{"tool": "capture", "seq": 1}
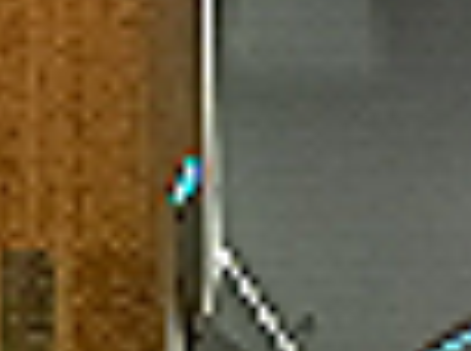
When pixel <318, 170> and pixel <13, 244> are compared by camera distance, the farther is pixel <13, 244>.
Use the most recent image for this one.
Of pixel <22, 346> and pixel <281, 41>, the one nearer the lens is pixel <281, 41>.
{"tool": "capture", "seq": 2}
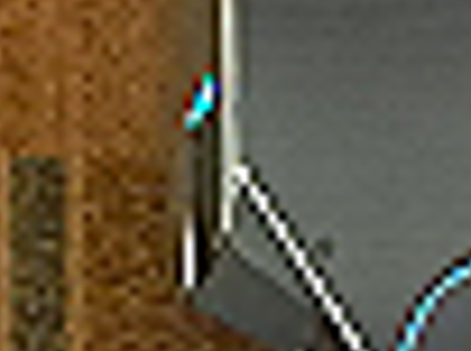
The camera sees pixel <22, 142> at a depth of 68 cm.
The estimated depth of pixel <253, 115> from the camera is 42 cm.
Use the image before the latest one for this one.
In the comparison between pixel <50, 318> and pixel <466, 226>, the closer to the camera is pixel <466, 226>.
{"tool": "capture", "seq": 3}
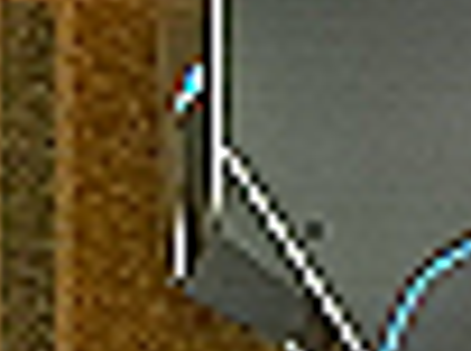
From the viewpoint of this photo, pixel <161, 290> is 69 cm away.
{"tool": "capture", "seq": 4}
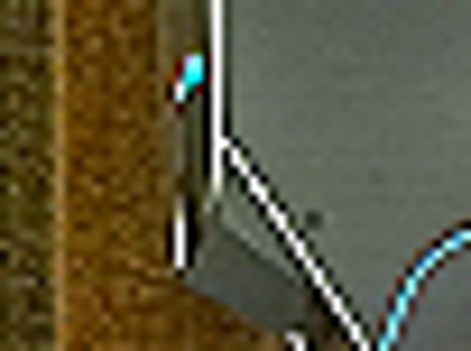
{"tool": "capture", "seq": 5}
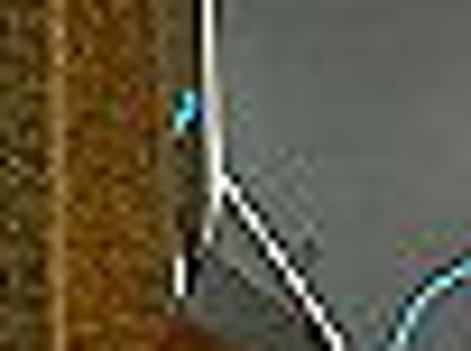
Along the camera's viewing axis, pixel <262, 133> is 41 cm out.
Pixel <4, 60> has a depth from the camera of 68 cm.
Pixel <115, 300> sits 68 cm from the camera.
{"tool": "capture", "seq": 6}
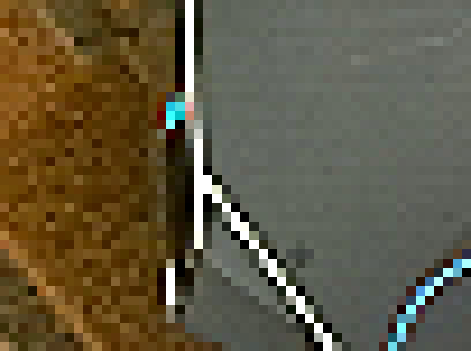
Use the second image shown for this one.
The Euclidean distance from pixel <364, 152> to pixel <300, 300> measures 8 cm.
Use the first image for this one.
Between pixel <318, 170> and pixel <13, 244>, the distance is 34 cm.
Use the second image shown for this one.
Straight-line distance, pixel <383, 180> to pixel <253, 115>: 7 cm.
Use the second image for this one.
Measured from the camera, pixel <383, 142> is 42 cm away.
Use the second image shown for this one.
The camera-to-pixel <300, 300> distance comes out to 40 cm.
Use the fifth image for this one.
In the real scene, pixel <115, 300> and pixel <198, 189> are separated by 30 cm, point to point.
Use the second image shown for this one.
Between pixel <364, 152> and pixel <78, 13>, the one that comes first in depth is pixel <364, 152>.
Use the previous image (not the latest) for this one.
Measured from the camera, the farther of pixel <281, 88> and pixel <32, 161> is pixel <32, 161>.
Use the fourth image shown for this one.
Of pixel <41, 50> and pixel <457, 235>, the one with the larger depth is pixel <41, 50>.
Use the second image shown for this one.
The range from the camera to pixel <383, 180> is 42 cm.
